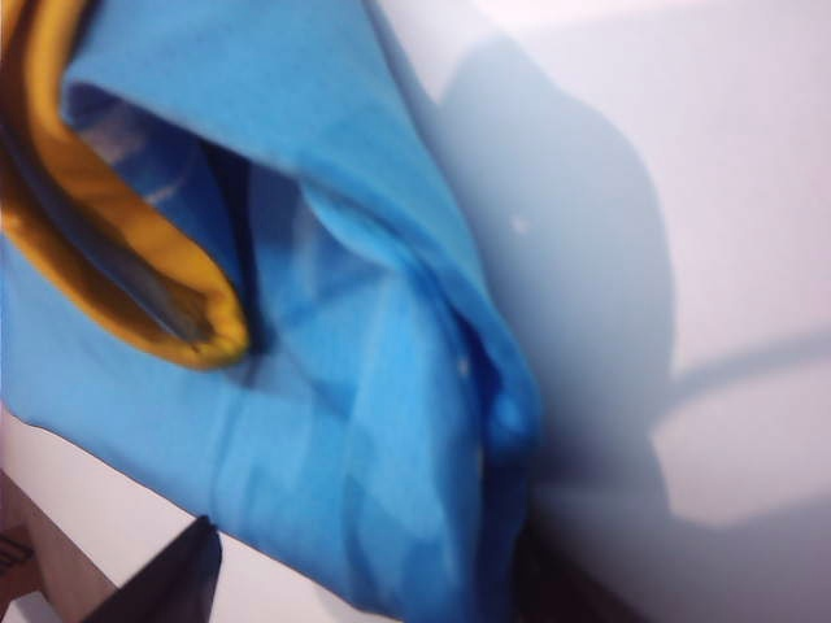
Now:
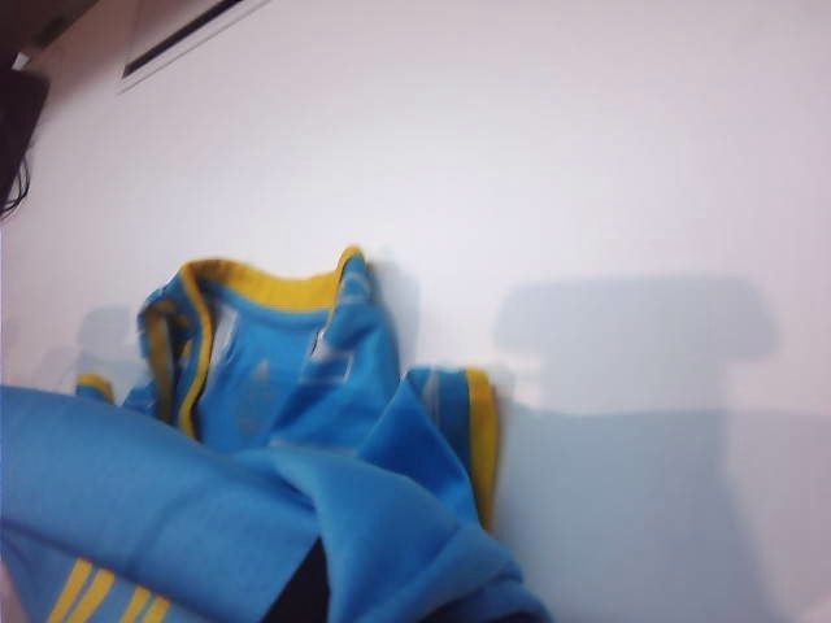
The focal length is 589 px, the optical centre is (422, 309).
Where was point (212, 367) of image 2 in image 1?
out of view
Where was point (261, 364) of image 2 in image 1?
out of view
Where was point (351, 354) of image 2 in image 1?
out of view
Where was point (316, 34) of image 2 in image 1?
out of view
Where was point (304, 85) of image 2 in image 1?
out of view
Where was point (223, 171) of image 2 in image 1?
out of view
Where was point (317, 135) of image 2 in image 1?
out of view
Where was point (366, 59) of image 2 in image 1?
out of view
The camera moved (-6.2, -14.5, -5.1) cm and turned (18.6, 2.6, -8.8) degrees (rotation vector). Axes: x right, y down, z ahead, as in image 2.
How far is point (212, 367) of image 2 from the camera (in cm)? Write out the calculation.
Match in image 1: out of view, so can't triangulate
Depth by eye: about 33.3 cm
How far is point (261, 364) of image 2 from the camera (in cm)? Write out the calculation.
Match in image 1: out of view, so can't triangulate
Depth by eye: about 30.6 cm
